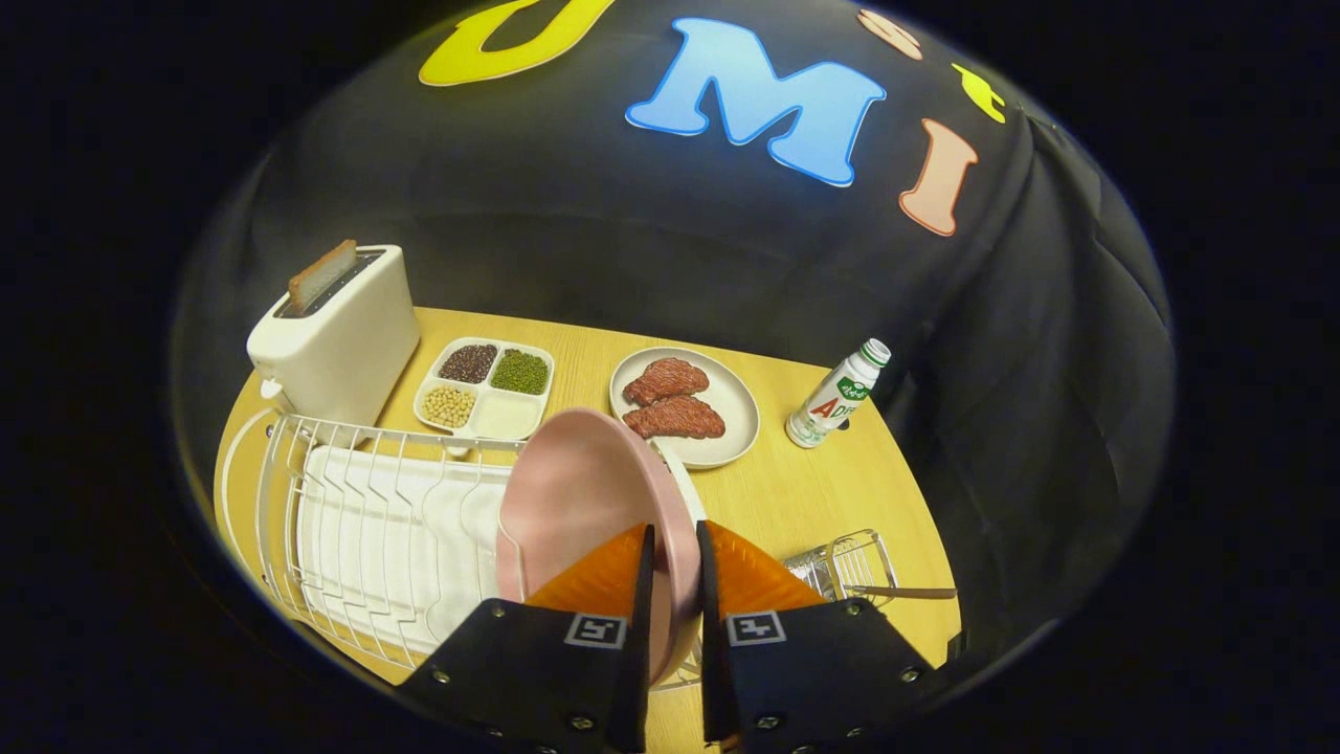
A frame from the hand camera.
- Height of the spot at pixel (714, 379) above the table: 16 millimetres
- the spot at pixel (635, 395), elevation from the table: 25 millimetres
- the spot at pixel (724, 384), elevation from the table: 18 millimetres
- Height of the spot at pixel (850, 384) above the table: 141 millimetres
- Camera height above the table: 335 millimetres
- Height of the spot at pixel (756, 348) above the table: 0 millimetres
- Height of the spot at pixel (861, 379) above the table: 154 millimetres
